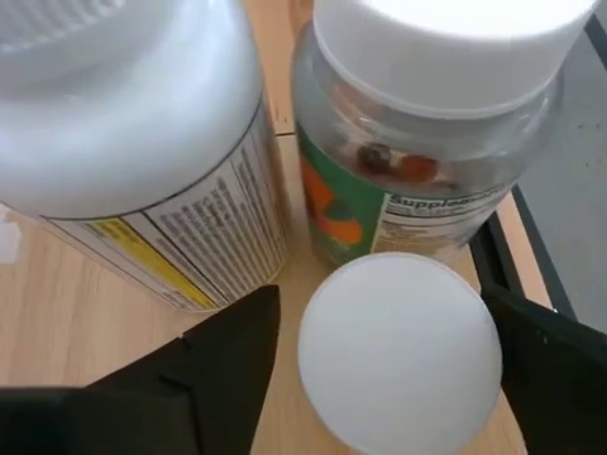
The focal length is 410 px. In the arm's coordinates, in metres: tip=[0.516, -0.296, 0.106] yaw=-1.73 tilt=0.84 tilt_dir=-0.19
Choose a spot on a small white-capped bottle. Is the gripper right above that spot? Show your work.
Small white-capped bottle: pixel (401, 348)
Where the gripper would land: (387, 298)
Error right in the image ≈ 0.001 m
Error up in the image ≈ -0.016 m
Image right, in the arm's axes = (cos(yaw), sin(yaw)) = (cos(-1.73), sin(-1.73)) = (-0.159, -0.987)
Image up, in the arm's axes = (-sin(yaw), cos(yaw)) = (0.987, -0.159)
Move = error right × image right + error up × image up = 0.001 × (-0.159, -0.987) + (-0.016) × (0.987, -0.159) = (-0.016, 0.002) m
New position = tip + move = (0.516, -0.296) + (-0.016, 0.002) = (0.500, -0.294) m
Distance to move = √((-0.016)² + 0.002²) = 0.016 m
Lined up (within 0.02 m)? 0.016 < 0.02, so yes
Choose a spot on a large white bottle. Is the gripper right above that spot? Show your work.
Large white bottle: pixel (134, 151)
Where the gripper would land: (387, 298)
Error right in the image ≈ -0.049 m
Error up in the image ≈ 0.010 m
Image right, in the arm's axes = (cos(yaw), sin(yaw)) = (cos(-1.73), sin(-1.73)) = (-0.159, -0.987)
Image up, in the arm's axes = (-sin(yaw), cos(yaw)) = (0.987, -0.159)
Move = error right × image right + error up × image up = -0.049 × (-0.159, -0.987) + 0.010 × (0.987, -0.159) = (0.018, 0.047) m
New position = tip + move = (0.516, -0.296) + (0.018, 0.047) = (0.534, -0.249) m
Distance to move = √(0.018² + 0.047²) = 0.050 m
Lined up (within 0.02 m)? 0.050 ≥ 0.02, so no
